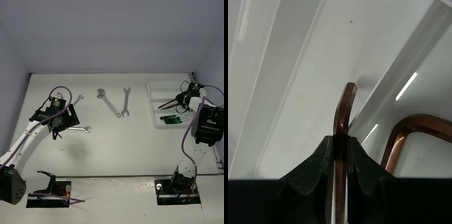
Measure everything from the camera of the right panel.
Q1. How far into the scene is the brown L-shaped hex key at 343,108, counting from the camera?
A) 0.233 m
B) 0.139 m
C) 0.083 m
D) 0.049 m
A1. B

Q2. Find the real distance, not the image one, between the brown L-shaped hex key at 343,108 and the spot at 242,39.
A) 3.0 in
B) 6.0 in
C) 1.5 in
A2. B

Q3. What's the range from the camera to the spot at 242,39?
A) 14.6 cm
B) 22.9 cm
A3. B

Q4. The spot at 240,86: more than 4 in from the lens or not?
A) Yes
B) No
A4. A

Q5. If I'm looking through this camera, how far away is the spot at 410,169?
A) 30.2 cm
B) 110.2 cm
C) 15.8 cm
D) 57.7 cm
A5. C

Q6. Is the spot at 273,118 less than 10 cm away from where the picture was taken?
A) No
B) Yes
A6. A

